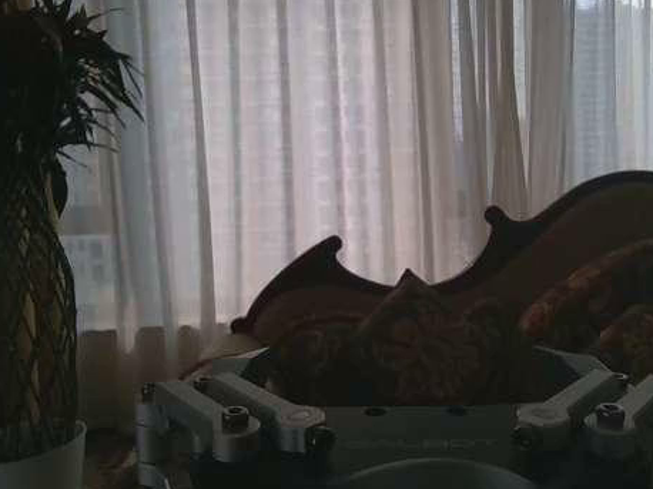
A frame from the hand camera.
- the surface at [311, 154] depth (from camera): 2.44 meters
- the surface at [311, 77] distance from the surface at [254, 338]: 1.20 meters
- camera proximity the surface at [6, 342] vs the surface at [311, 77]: the surface at [6, 342]
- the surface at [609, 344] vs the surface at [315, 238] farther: the surface at [315, 238]
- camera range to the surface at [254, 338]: 1.78 meters
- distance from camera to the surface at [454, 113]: 2.43 meters
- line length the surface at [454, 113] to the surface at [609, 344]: 1.29 meters
